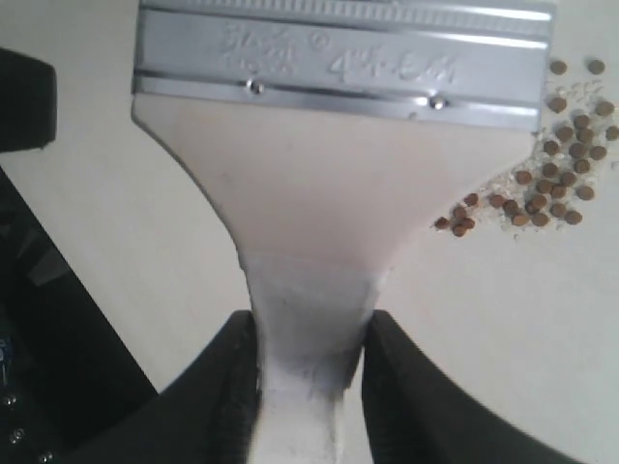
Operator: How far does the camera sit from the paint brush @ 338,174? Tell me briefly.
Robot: The paint brush @ 338,174 has a depth from the camera of 9.2 centimeters.
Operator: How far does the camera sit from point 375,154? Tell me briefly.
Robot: Point 375,154 has a depth from the camera of 9.1 centimeters.
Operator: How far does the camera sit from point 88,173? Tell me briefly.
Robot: Point 88,173 has a depth from the camera of 37.5 centimeters.
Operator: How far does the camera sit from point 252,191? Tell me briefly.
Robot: Point 252,191 has a depth from the camera of 9.4 centimeters.
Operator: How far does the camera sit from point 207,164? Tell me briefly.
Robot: Point 207,164 has a depth from the camera of 9.4 centimeters.
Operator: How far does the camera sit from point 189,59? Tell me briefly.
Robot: Point 189,59 has a depth from the camera of 9.1 centimeters.
